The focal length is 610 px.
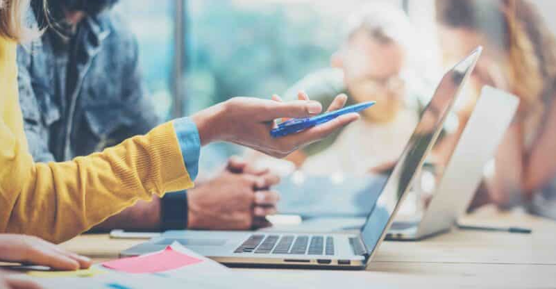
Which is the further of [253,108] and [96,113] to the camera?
[96,113]

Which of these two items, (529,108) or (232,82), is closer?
(529,108)

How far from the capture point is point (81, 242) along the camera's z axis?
3.80 feet

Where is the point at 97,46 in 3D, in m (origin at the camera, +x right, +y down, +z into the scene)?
(-0.51, -0.28, 1.74)

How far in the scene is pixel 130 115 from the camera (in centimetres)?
197

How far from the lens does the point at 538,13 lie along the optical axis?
253 cm

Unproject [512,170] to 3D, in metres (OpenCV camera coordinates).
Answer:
(0.90, 0.10, 2.34)

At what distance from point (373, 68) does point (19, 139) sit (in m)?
2.00

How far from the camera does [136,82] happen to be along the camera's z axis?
6.63 ft

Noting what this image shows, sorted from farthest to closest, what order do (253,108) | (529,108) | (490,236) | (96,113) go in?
(529,108) → (96,113) → (490,236) → (253,108)

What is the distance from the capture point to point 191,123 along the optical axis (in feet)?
3.17

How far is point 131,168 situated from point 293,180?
0.99 metres

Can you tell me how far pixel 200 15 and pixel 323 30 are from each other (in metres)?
0.74

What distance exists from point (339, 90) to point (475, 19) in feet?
2.17

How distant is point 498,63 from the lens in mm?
2535

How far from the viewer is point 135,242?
115 centimetres

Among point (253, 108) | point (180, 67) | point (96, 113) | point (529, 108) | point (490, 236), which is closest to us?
point (253, 108)

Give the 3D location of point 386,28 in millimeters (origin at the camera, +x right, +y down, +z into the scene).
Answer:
(507, -541, 2854)

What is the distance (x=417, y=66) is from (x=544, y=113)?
24.3 inches

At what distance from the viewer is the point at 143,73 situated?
213 centimetres

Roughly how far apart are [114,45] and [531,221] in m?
1.37

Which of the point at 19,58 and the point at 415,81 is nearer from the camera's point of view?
the point at 19,58

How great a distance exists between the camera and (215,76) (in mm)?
3679
